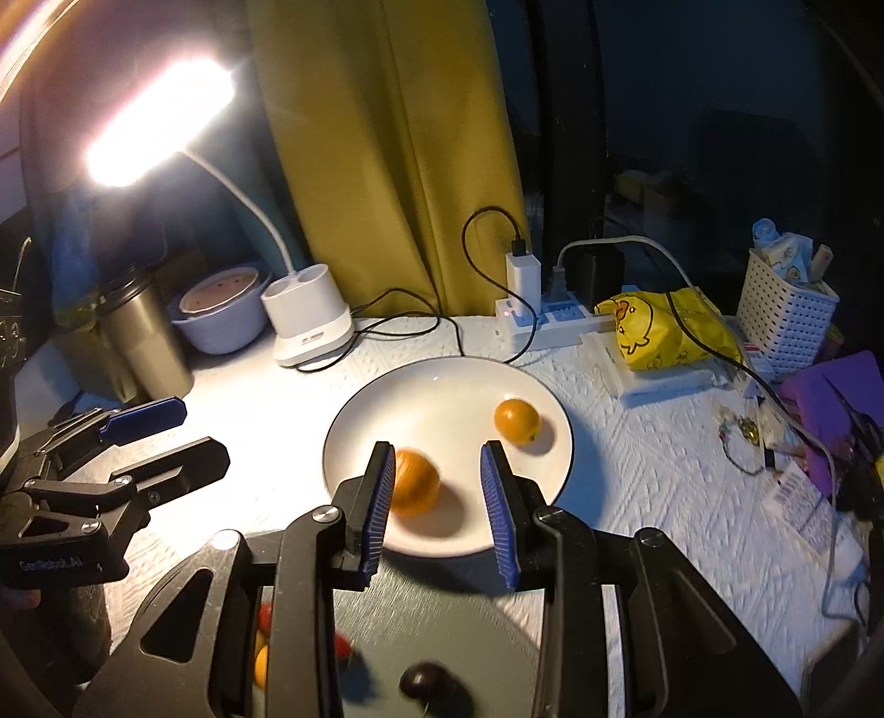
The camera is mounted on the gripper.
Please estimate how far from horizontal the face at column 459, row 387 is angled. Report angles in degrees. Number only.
30
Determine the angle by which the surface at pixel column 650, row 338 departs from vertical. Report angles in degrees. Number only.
32
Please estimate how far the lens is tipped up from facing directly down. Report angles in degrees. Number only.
53
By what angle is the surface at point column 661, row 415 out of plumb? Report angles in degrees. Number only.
90
